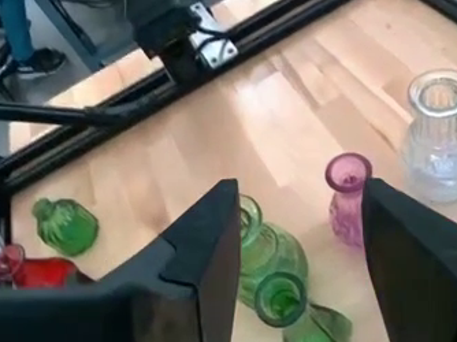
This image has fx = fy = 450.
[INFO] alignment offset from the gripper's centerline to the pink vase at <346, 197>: Right 7.0 cm; down 12.9 cm.
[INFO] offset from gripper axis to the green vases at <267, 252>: Right 0.2 cm; down 15.5 cm.
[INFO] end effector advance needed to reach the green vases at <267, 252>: 19.4 cm.
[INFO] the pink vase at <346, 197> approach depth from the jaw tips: 23.5 cm.
